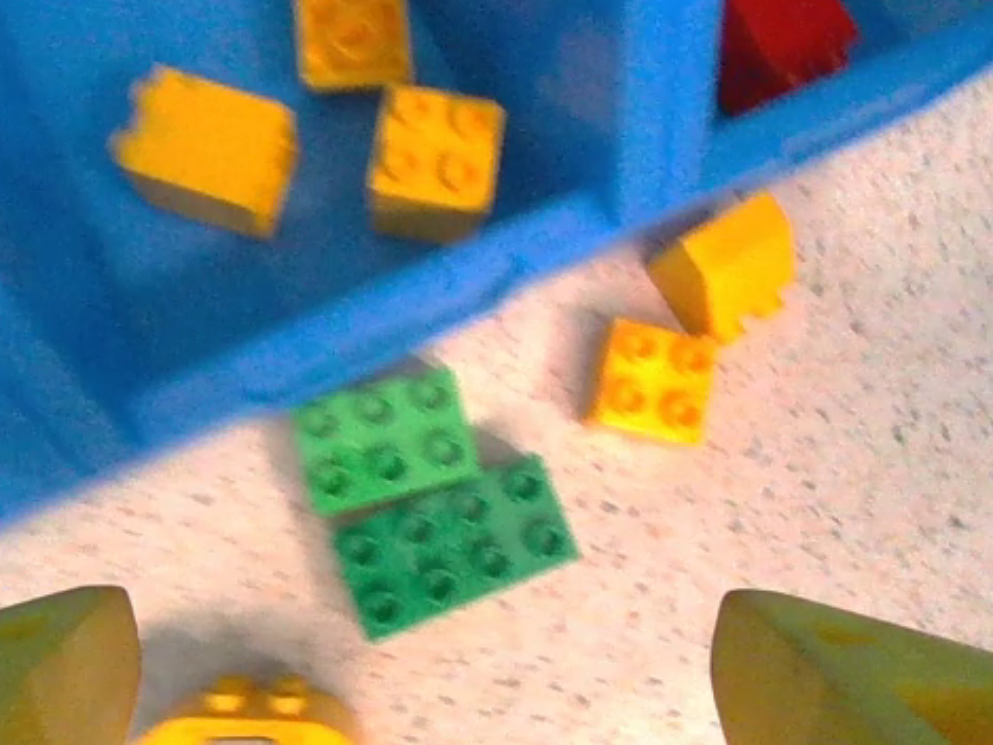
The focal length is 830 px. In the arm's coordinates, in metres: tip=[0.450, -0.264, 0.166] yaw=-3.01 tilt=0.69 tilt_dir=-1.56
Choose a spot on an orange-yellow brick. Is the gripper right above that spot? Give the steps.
Orange-yellow brick: at (655, 375)
Spot straight below the gripper: (370, 561)
Gap right in the picture ≈ 0.082 m
Gap up in the picture ≈ 0.053 m
Picture right, in the arm's axes = (cos(yaw), sin(yaw)) = (cos(-3.01), sin(-3.01)) = (-0.991, -0.131)
Picture up, in the arm's axes = (-sin(yaw), cos(yaw)) = (0.131, -0.991)
Move = gap right × picture right + gap up × picture up = 0.082 × (-0.991, -0.131) + 0.053 × (0.131, -0.991) = (-0.074, -0.063) m
New position = tip + move = (0.450, -0.264) + (-0.074, -0.063) = (0.376, -0.327) m
Length of the move = √((-0.074)² + (-0.063)²) = 0.097 m
Lined up (within 0.02 m)? 0.097 ≥ 0.02, so no
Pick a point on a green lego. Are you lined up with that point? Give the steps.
Green lego: at (424, 555)
Spot straight below the gripper: (370, 561)
Gap right in the picture ≈ 0.014 m
Gap up in the picture ≈ 0.002 m
Picture right, in the arm's axes = (cos(yaw), sin(yaw)) = (cos(-3.01), sin(-3.01)) = (-0.991, -0.131)
Picture up, in the arm's axes = (-sin(yaw), cos(yaw)) = (0.131, -0.991)
Move = gap right × picture right + gap up × picture up = 0.014 × (-0.991, -0.131) + 0.002 × (0.131, -0.991) = (-0.014, -0.004) m
New position = tip + move = (0.450, -0.264) + (-0.014, -0.004) = (0.436, -0.268) m
Length of the move = √((-0.014)² + (-0.004)²) = 0.015 m
Lined up (within 0.02 m)? 0.015 < 0.02, so yes
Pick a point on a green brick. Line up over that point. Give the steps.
Green brick: at (388, 439)
Spot straight below the gripper: (370, 561)
Gap right in the picture ≈ 0.004 m
Gap up in the picture ≈ 0.034 m
Picture right, in the arm's axes = (cos(yaw), sin(yaw)) = (cos(-3.01), sin(-3.01)) = (-0.991, -0.131)
Picture up, in the arm's axes = (-sin(yaw), cos(yaw)) = (0.131, -0.991)
Move = gap right × picture right + gap up × picture up = 0.004 × (-0.991, -0.131) + 0.034 × (0.131, -0.991) = (0.000, -0.034) m
New position = tip + move = (0.450, -0.264) + (0.000, -0.034) = (0.450, -0.298) m
Length of the move = √(0.000² + (-0.034)²) = 0.034 m
Lined up before the move (within 0.02 m)? 0.034 ≥ 0.02, so no
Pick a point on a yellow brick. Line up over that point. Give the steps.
Yellow brick: at (354, 45)
Spot straight below the gripper: (370, 561)
Gap right in the picture ≈ -0.008 m
Gap up in the picture ≈ 0.150 m
Picture right, in the arm's axes = (cos(yaw), sin(yaw)) = (cos(-3.01), sin(-3.01)) = (-0.991, -0.131)
Picture up, in the arm's axes = (-sin(yaw), cos(yaw)) = (0.131, -0.991)
Move = gap right × picture right + gap up × picture up = -0.008 × (-0.991, -0.131) + 0.150 × (0.131, -0.991) = (0.028, -0.148) m
New position = tip + move = (0.450, -0.264) + (0.028, -0.148) = (0.478, -0.412) m
Length of the move = √(0.028² + (-0.148)²) = 0.151 m
Lined up before the move (within 0.02 m)? 0.151 ≥ 0.02, so no
